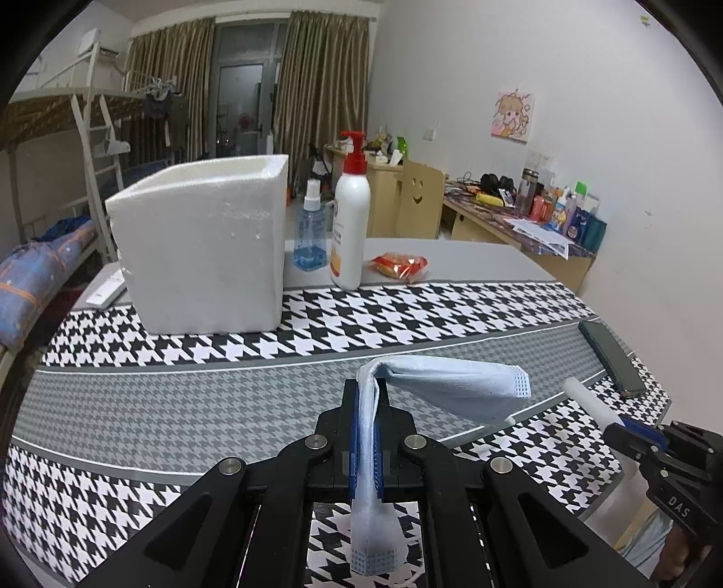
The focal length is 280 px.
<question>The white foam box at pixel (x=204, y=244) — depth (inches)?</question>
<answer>around 8.2 in</answer>
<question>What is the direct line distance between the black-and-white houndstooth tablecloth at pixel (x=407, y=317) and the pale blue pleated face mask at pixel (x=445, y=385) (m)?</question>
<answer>around 0.227 m</answer>
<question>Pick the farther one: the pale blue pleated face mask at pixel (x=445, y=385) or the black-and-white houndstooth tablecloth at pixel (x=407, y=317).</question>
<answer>the black-and-white houndstooth tablecloth</answer>
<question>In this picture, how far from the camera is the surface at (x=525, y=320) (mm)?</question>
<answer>around 360 mm</answer>
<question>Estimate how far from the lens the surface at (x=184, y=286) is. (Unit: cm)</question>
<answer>around 22.7 cm</answer>
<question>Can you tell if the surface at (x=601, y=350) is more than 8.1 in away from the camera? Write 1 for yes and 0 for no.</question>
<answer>1</answer>
